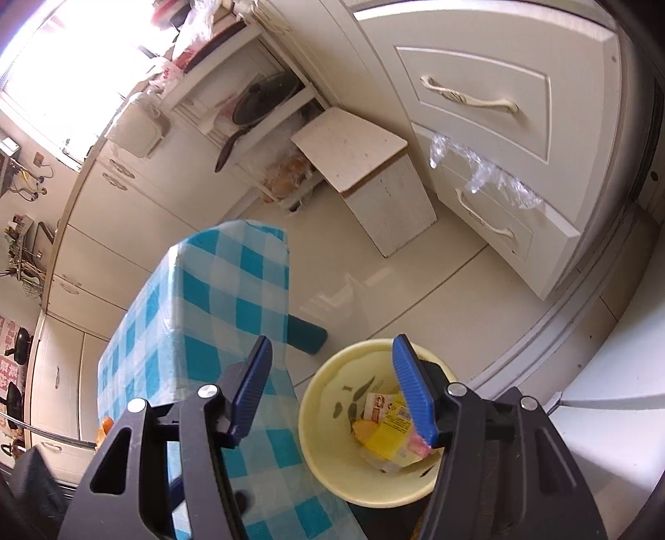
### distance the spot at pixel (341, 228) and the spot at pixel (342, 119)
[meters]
Estimated: 0.328 meters.

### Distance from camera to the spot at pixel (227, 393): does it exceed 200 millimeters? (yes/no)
no

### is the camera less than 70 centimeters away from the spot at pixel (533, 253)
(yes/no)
yes

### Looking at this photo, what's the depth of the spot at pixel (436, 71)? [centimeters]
21.0 centimeters, roughly.

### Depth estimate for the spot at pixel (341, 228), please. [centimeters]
Depth: 77.3 centimeters.

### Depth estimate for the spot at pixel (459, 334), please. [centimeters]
Its depth is about 49.0 centimeters.

